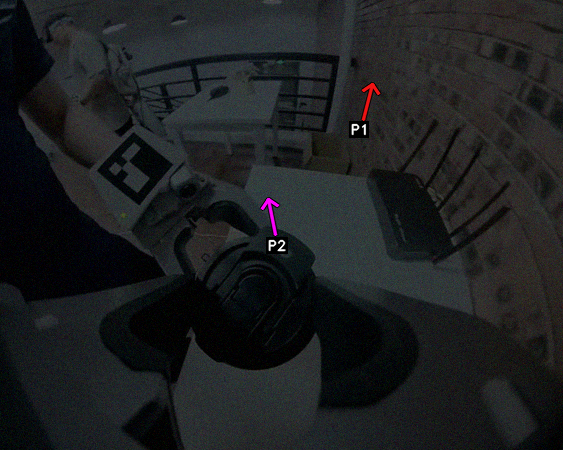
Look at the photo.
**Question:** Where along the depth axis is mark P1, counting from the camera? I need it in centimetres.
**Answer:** Mark P1 sits 80.8 cm from the camera.

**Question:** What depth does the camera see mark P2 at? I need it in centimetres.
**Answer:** From the viewpoint of this photo, mark P2 is 42.4 cm away.

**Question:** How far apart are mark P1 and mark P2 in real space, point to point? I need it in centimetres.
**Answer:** The straight-line distance between mark P1 and mark P2 is 108.1 cm.

